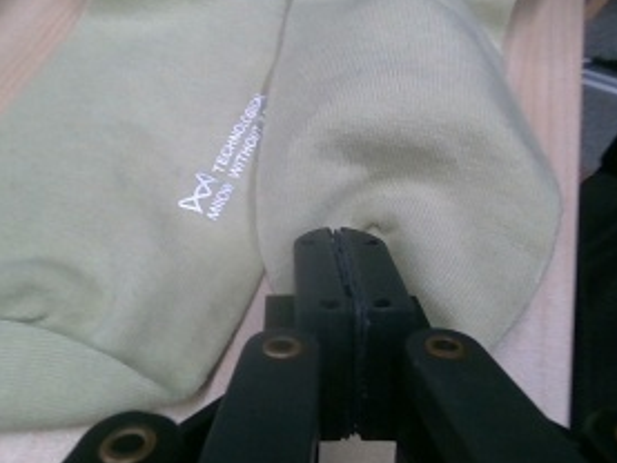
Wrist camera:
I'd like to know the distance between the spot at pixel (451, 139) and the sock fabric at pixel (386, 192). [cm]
1.8cm
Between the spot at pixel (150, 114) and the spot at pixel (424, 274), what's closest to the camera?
the spot at pixel (424, 274)
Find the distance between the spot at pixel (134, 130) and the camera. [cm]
12.6cm
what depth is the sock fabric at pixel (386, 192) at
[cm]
10.2cm
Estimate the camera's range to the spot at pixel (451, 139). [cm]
10.4cm
